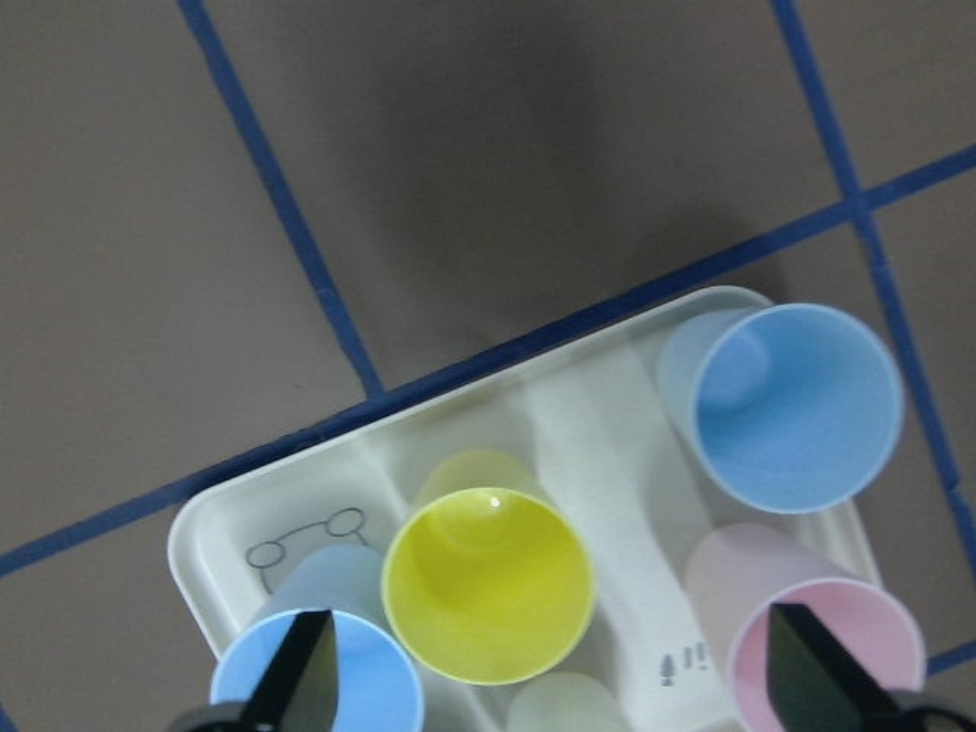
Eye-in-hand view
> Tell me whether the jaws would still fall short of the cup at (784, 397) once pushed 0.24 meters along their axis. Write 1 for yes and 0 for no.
0
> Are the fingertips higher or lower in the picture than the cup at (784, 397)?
lower
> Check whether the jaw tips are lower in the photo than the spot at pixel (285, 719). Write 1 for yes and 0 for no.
0
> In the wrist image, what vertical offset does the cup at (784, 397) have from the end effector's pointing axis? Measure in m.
0.031 meters up
